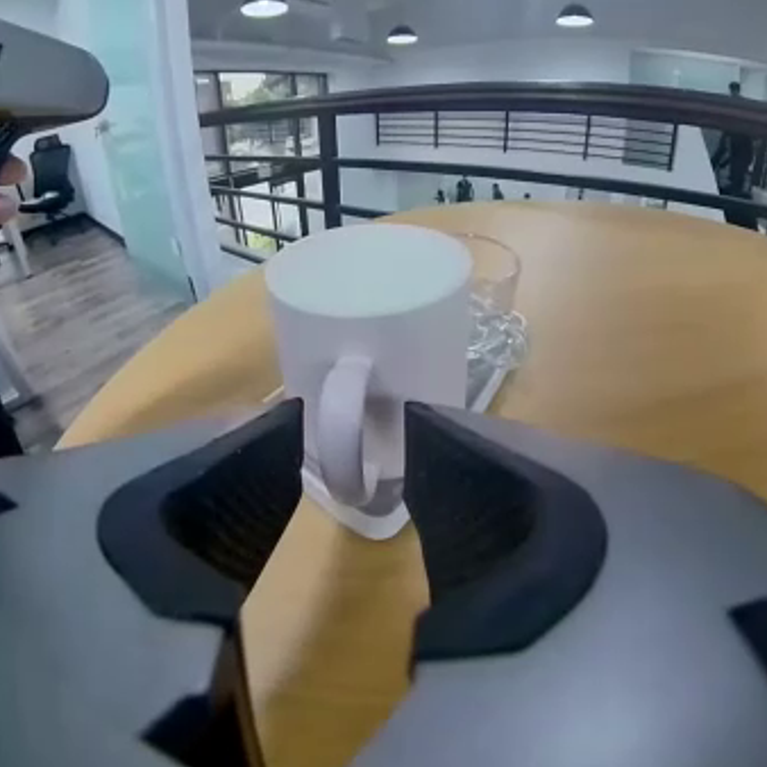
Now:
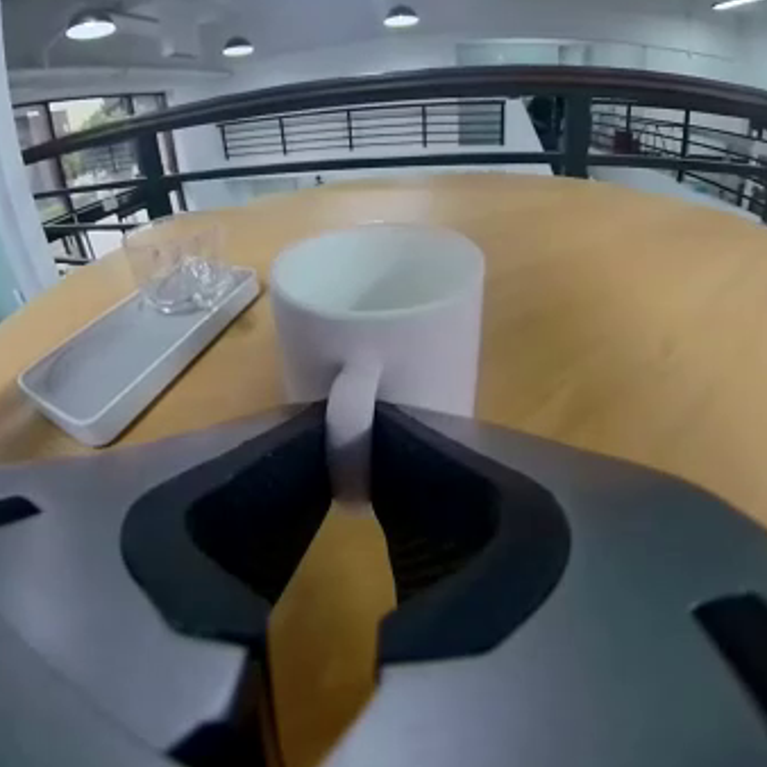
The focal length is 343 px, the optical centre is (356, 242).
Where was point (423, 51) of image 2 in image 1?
[595, 56]
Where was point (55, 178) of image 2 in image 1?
[218, 143]
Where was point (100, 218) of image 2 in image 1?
[253, 184]
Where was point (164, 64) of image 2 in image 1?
[330, 47]
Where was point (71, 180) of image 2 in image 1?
[231, 145]
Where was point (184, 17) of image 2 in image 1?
[354, 2]
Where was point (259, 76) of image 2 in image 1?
[421, 66]
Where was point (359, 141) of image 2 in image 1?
[515, 144]
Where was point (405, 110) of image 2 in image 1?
[568, 117]
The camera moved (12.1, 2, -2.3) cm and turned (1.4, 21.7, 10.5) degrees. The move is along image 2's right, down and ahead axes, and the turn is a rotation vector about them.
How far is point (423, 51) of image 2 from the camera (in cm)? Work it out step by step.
Match in image 1: (595, 56)
Lens distortion: too large to triangulate
Depth: about 527.0 cm
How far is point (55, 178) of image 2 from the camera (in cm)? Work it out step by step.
Match in image 1: (218, 143)
Lens distortion: too large to triangulate
Depth: about 421.3 cm
